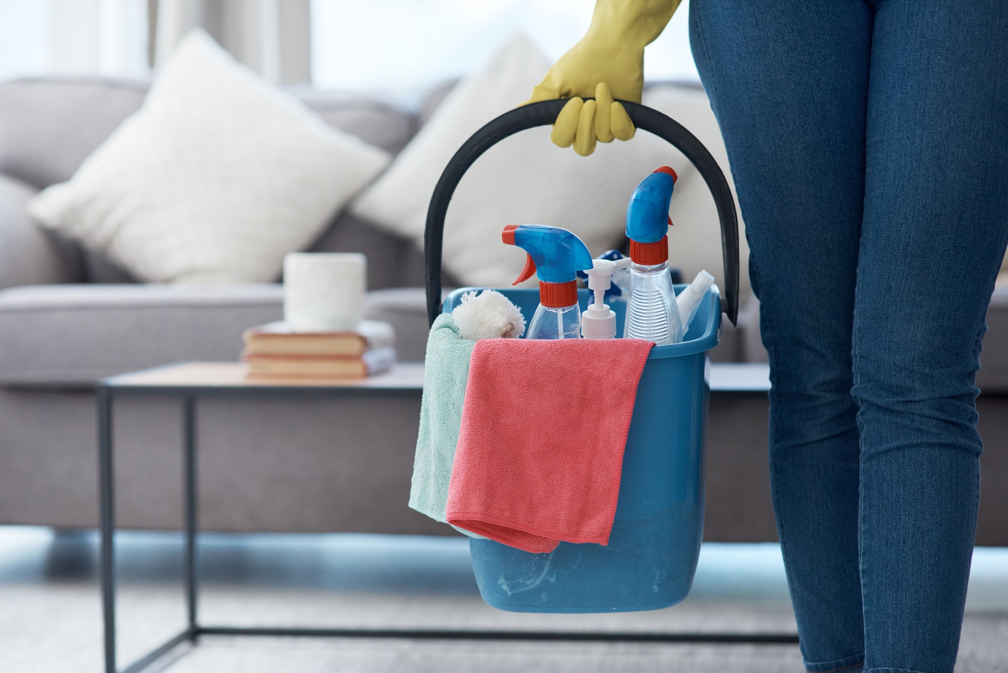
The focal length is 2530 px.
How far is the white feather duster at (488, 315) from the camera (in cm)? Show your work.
Opposite edges: (452, 316), (523, 316)
Real size ≈ 6.7 cm
Apparent size = 523 − 452 = 71 px
Distance = focal length × real size / apparent size = 2530 × 6.7 / 71 = 238.7 cm
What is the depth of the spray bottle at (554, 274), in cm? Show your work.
Opposite edges: (547, 225), (547, 339)
Real size ≈ 10.7 cm
Apparent size = 339 − 225 = 114 px
Distance = focal length × real size / apparent size = 2530 × 10.7 / 114 = 237.5 cm
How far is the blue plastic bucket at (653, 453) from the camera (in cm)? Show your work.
Opposite edges: (721, 317), (476, 579)
Real size ≈ 33.9 cm
Apparent size = √((721 − 476)² + (579 − 317)²) = 359 px
Distance = focal length × real size / apparent size = 2530 × 33.9 / 359 = 238.9 cm
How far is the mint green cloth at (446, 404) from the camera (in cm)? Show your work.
Opposite edges: (451, 314), (418, 511)
Real size ≈ 18.8 cm
Apparent size = √((451 − 418)² + (511 − 314)²) = 200 px
Distance = focal length × real size / apparent size = 2530 × 18.8 / 200 = 237.8 cm
